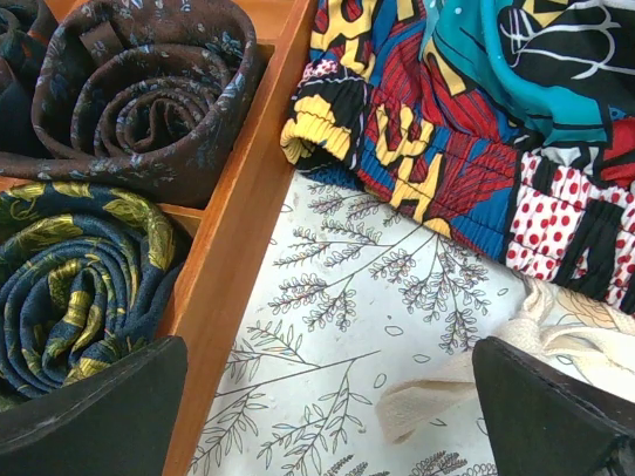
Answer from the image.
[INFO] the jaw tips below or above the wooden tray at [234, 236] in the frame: below
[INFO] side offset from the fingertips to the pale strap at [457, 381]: right 4.7 centimeters
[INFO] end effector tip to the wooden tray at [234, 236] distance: 6.2 centimeters
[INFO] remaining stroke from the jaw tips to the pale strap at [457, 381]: 1.1 centimeters
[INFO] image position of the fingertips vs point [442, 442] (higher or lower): higher
